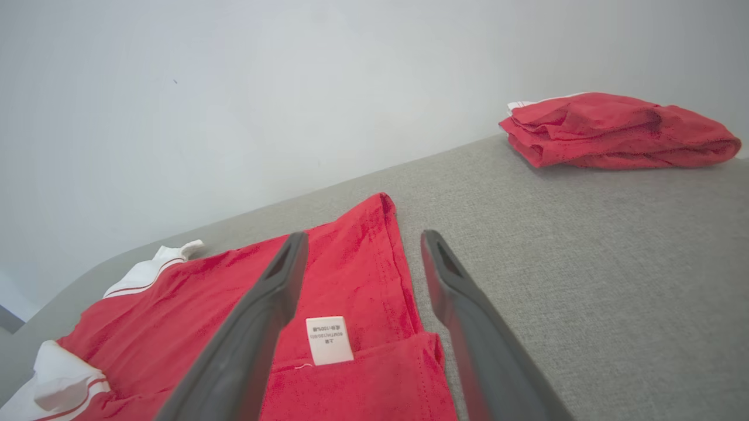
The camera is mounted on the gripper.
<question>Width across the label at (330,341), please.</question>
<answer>Approximately 25 millimetres.</answer>
